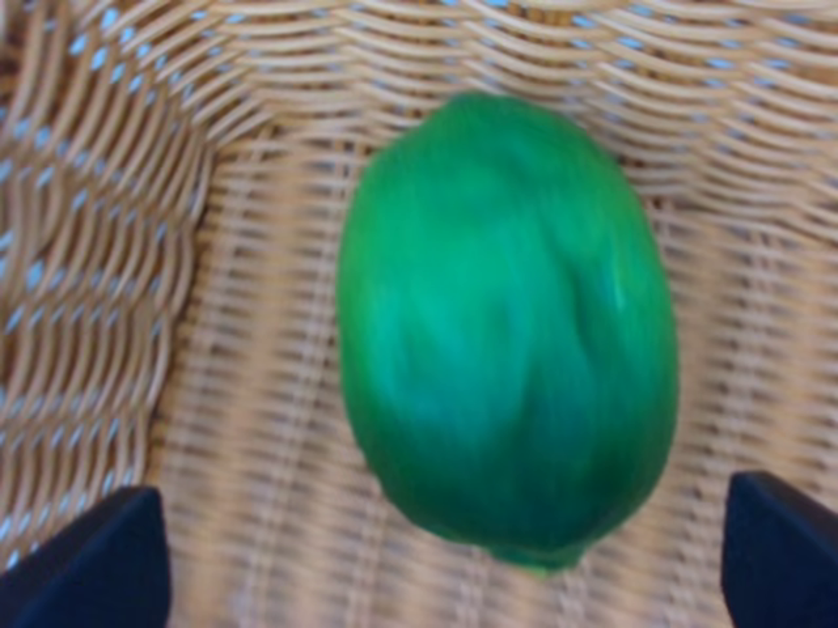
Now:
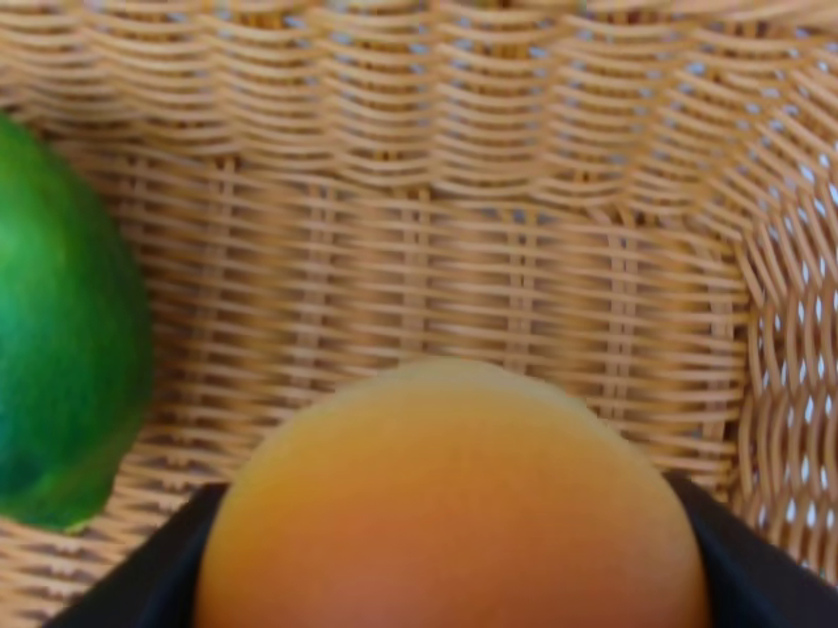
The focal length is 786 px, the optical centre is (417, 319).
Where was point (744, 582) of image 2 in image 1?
on the gripper
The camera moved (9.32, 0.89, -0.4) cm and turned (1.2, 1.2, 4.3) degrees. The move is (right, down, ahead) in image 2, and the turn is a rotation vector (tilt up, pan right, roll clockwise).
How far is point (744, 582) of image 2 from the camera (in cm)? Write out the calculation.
In image 1: it moves with the camera, so can't triangulate
Depth by eye ≈ 9.9 cm
